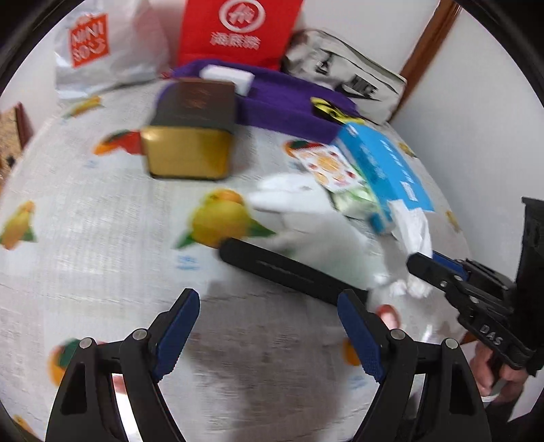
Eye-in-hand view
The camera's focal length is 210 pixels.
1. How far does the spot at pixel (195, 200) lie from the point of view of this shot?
0.179 m
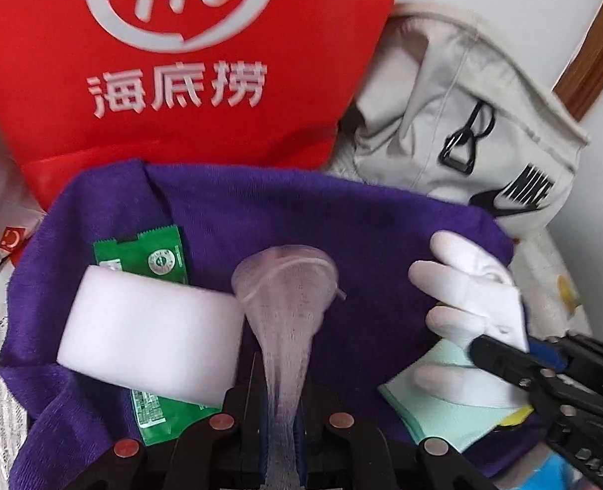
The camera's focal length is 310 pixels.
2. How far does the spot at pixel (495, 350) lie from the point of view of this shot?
0.129 m
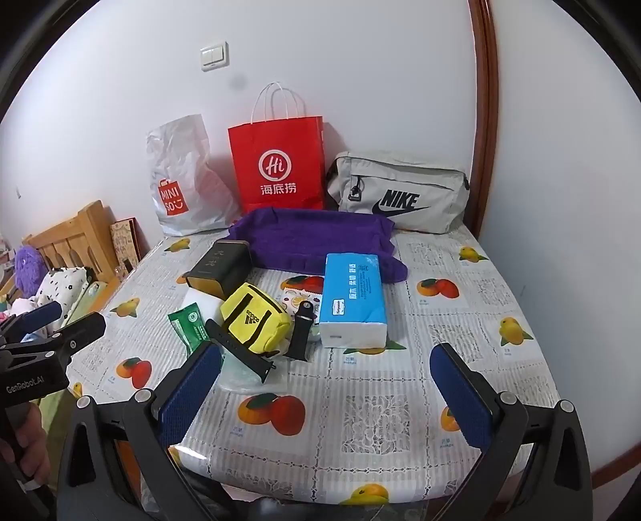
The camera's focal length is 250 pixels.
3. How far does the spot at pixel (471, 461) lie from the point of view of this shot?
0.181 m
